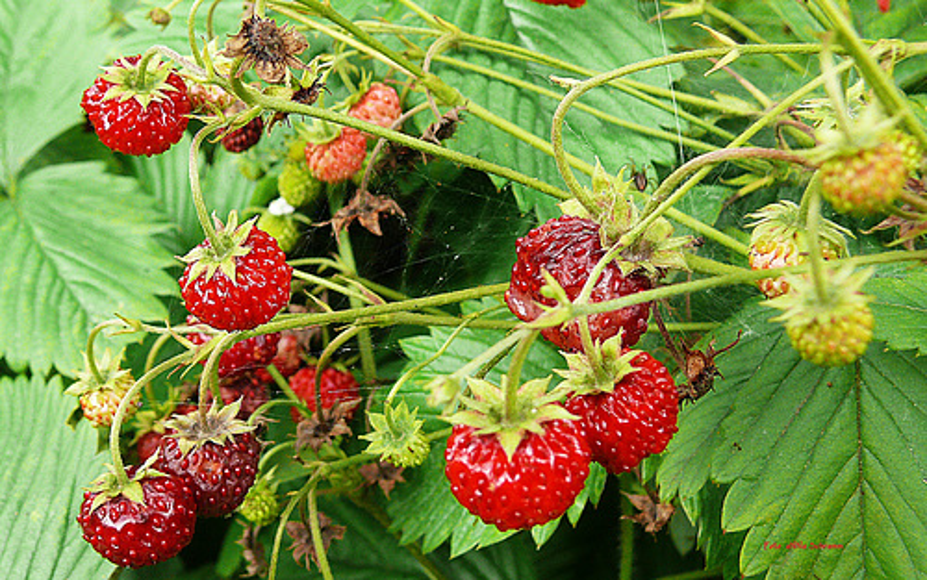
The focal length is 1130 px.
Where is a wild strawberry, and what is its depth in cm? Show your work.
Pixel: (516, 458)
Edge pixels: (455, 416), (573, 501)
Size in the image = sqrt((573 - 455)^2 + (501 - 416)^2) = 145 px
Physical size: about 1.4 cm
Depth = focal length * physical size / size in the image = 1130 * 1.4 / 145 = 10.9 cm
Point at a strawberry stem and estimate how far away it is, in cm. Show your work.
Pixel: (125, 410)
Edge pixels: (114, 471), (182, 353)
Size in the image = sqrt((182 - 114)^2 + (471 - 353)^2) = 136 px
Physical size: about 1.6 cm
Depth = focal length * physical size / size in the image = 1130 * 1.6 / 136 = 13.3 cm
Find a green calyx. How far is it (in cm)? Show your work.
Pixel: (625, 221)
Edge pixels: (584, 189), (686, 269)
Size in the image = sqrt((686 - 584)^2 + (269 - 189)^2) = 130 px
Physical size: about 1.4 cm
Depth = focal length * physical size / size in the image = 1130 * 1.4 / 130 = 12.2 cm
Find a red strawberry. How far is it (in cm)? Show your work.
Pixel: (571, 273)
Edge pixels: (520, 239), (640, 334)
Size in the image = sqrt((640 - 520)^2 + (334 - 239)^2) = 153 px
Physical size: about 1.6 cm
Depth = focal length * physical size / size in the image = 1130 * 1.6 / 153 = 11.8 cm
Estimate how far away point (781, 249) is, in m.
0.128
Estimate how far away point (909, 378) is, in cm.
13.8
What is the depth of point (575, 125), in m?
0.174
